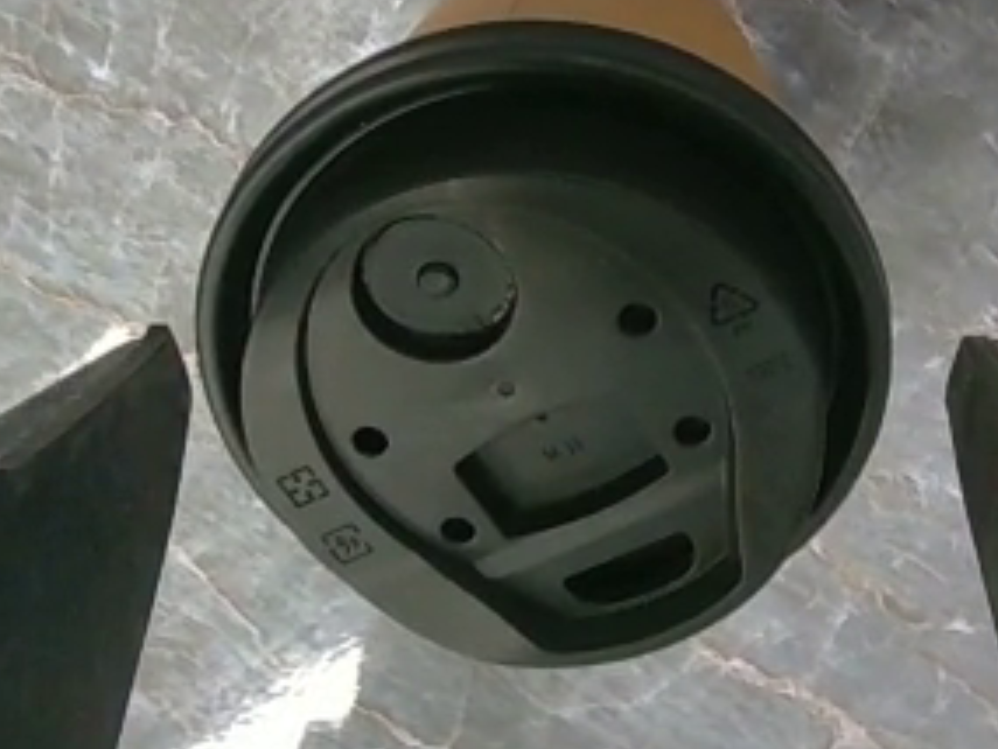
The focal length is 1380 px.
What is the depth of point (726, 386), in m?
0.160
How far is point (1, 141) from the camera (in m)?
0.270
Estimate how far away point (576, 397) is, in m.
0.163
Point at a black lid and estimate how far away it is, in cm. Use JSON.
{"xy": [544, 313], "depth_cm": 15.8}
